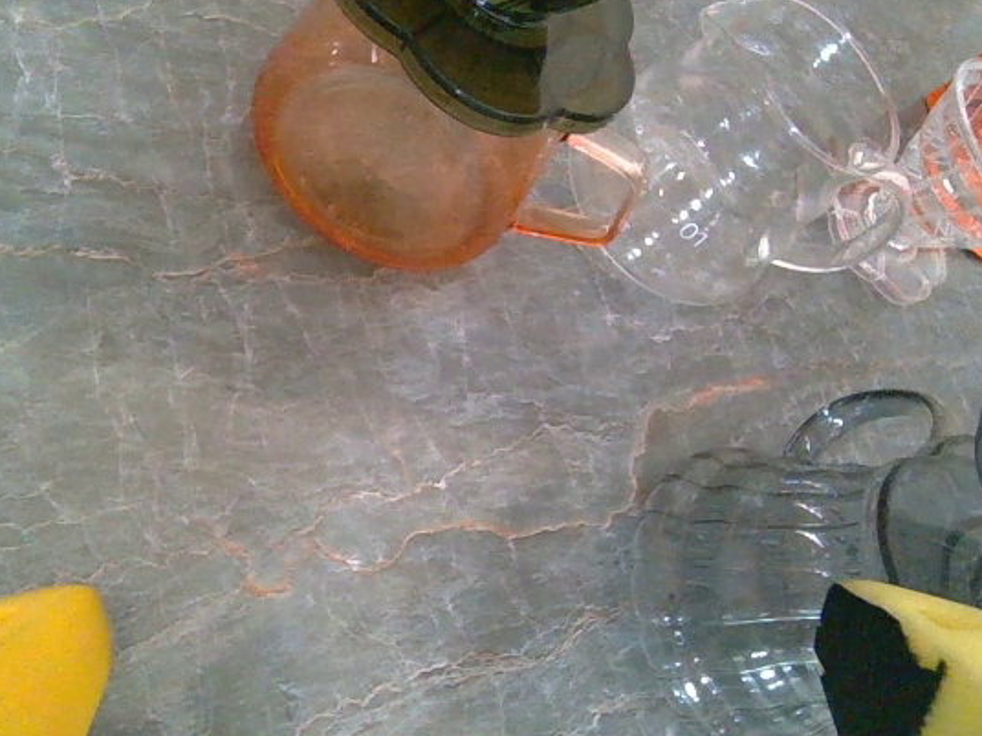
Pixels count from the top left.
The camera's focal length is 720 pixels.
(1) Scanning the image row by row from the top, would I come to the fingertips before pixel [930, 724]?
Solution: yes
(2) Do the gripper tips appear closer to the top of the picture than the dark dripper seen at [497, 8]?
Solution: no
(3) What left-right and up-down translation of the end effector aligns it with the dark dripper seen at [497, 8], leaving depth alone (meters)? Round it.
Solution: right 0.01 metres, up 0.07 metres
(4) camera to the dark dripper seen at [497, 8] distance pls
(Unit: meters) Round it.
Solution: roughly 0.18 metres
